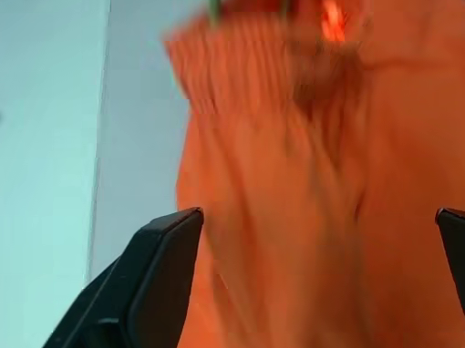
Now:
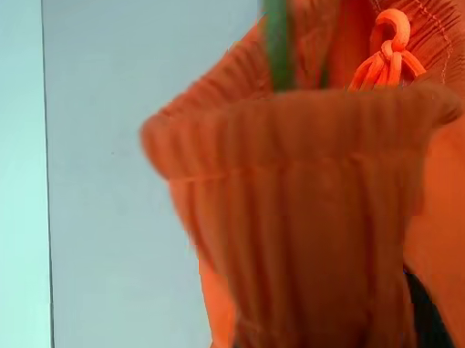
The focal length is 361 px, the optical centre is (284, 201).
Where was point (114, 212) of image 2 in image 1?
[140, 119]
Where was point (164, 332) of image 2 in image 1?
[163, 199]
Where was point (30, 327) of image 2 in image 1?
[71, 193]
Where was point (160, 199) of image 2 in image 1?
[175, 111]
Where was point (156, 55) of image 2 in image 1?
[189, 6]
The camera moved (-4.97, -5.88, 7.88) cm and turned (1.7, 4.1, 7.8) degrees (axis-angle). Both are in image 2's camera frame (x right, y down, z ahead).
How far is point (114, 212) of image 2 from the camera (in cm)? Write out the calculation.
Same point in image 1: (140, 119)
Lens distortion: small
Corrected for the turn = (140, 119) rotated by (-1.7, -4.1, -7.8) degrees = (101, 150)
Shift in y = 150 - 212 = -62 px
Pixels from centre = 150 - 201 = -51 px
Depth = (focal length × move down - pixels from centre × move ahead) / shift = (361 × (-5.88) - (-51) × 7.88) / (-62) = (-2122.68 - (-401.88)) / (-62) = -1720.8 / (-62) = 27.8 cm
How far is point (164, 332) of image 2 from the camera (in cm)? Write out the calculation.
Same point in image 1: (163, 199)
Lens distortion: small
Corrected for the turn = (163, 199) rotated by (-1.7, -4.1, -7.8) degrees = (135, 228)
Shift in y = 228 - 332 = -104 px
Pixels from centre = 228 - 201 = 27 px
Depth = (focal length × move down - pixels from centre × move ahead) / shift = (361 × (-5.88) - 27 × 7.88) / (-104) = (-2122.68 - 212.76) / (-104) = -2335.44 / (-104) = 22.5 cm
